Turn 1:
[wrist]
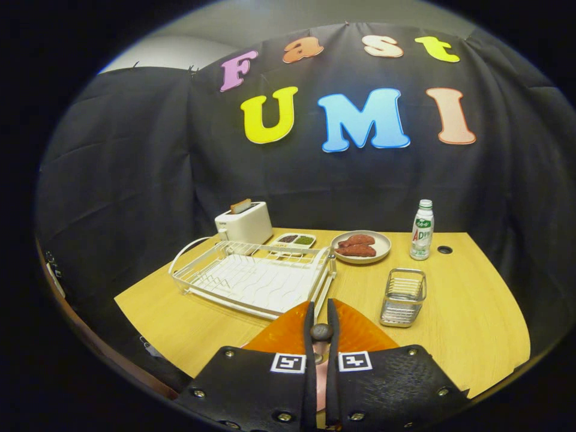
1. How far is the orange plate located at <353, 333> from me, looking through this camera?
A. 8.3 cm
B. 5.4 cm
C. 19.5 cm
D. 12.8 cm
A.
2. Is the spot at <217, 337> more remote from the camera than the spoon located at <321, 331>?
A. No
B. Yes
B.
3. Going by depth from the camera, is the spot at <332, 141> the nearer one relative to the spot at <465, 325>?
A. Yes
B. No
B.
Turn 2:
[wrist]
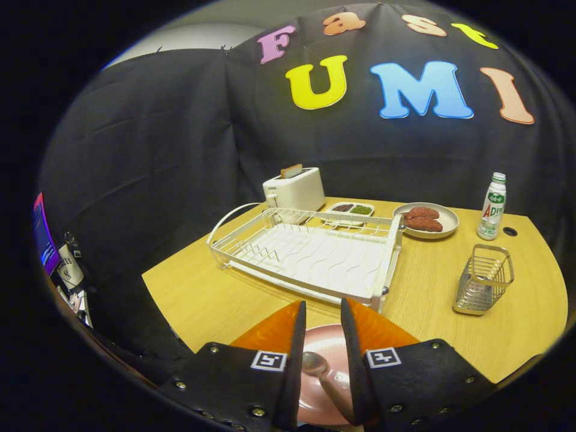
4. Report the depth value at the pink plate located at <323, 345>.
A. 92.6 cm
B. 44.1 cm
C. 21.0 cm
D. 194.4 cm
C.
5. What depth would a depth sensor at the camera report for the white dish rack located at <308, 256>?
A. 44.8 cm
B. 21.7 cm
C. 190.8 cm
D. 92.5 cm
A.
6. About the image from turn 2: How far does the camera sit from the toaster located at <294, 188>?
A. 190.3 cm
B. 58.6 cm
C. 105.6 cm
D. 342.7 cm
B.
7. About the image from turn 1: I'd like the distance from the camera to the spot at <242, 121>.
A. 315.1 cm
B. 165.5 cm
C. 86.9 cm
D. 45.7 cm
C.
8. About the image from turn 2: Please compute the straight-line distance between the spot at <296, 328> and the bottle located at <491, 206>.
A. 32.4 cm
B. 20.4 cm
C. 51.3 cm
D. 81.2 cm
C.
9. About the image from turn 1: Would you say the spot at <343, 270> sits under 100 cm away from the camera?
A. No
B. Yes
B.
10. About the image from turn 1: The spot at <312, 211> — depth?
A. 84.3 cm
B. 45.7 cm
A.
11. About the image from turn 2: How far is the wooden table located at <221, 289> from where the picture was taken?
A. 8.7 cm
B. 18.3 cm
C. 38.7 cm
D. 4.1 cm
C.
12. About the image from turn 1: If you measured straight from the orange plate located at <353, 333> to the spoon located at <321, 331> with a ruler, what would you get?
1.8 cm
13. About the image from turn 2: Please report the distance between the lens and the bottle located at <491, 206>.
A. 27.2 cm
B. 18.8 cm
A.
